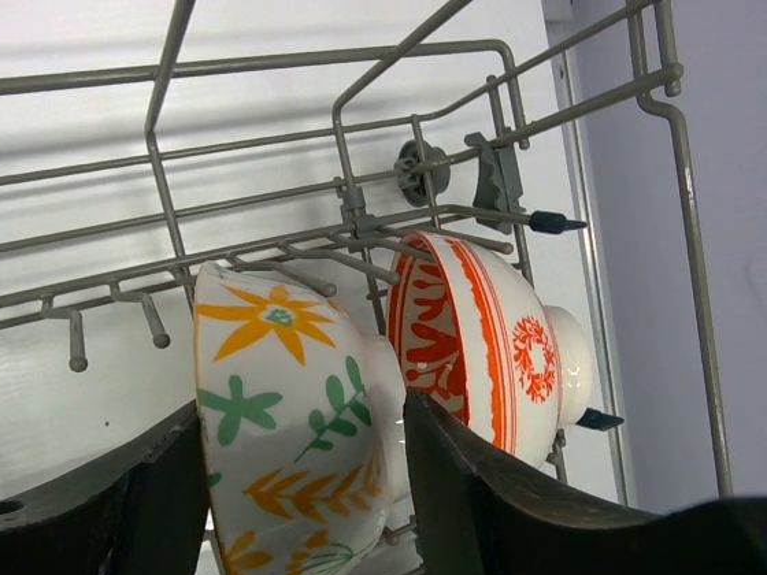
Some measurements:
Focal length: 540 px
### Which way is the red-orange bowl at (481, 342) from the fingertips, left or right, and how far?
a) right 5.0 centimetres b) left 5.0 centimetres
a

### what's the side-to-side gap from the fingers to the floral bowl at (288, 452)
Left 0.5 centimetres

